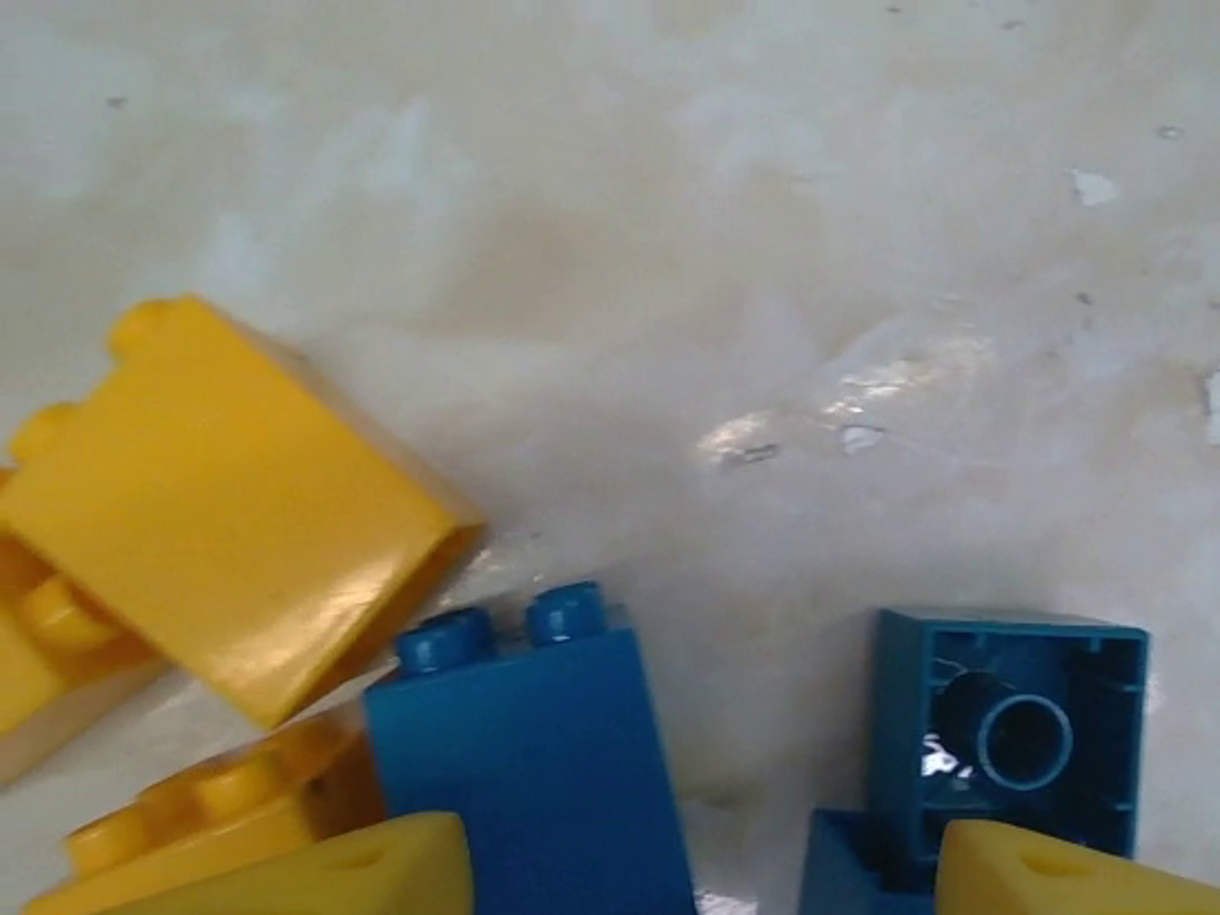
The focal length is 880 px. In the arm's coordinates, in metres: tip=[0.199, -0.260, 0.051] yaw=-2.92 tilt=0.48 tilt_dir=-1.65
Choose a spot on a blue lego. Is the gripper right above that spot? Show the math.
Blue lego: at (526, 735)
Going straight down, the gripper lands at: (690, 825)
Offset right in the picture ≈ -0.019 m
Offset up in the picture ≈ 0.011 m
Picture right, in the arm's axes = (cos(yaw), sin(yaw)) = (cos(-2.92), sin(-2.92)) = (-0.976, -0.220)
Picture up, in the arm's axes = (-sin(yaw), cos(yaw)) = (0.220, -0.976)
Move = offset right × picture right + offset up × picture up = -0.019 × (-0.976, -0.220) + 0.011 × (0.220, -0.976) = (0.021, -0.007) m
New position = tip + move = (0.199, -0.260) + (0.021, -0.007) = (0.220, -0.267) m
Length of the move = √(0.021² + (-0.007)²) = 0.022 m
Lined up (within 0.02 m)? 0.022 ≥ 0.02, so no
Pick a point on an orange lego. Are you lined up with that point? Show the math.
Orange lego: at (230, 510)
Going straight down, the gripper lands at: (690, 825)
Offset right in the picture ≈ -0.051 m
Offset up in the picture ≈ 0.037 m
Picture right, in the arm's axes = (cos(yaw), sin(yaw)) = (cos(-2.92), sin(-2.92)) = (-0.976, -0.220)
Picture up, in the arm's axes = (-sin(yaw), cos(yaw)) = (0.220, -0.976)
Move = offset right × picture right + offset up × picture up = -0.051 × (-0.976, -0.220) + 0.037 × (0.220, -0.976) = (0.058, -0.025) m
New position = tip + move = (0.199, -0.260) + (0.058, -0.025) = (0.257, -0.285) m
Length of the move = √(0.058² + (-0.025)²) = 0.063 m
Lined up (within 0.02 m)? 0.063 ≥ 0.02, so no
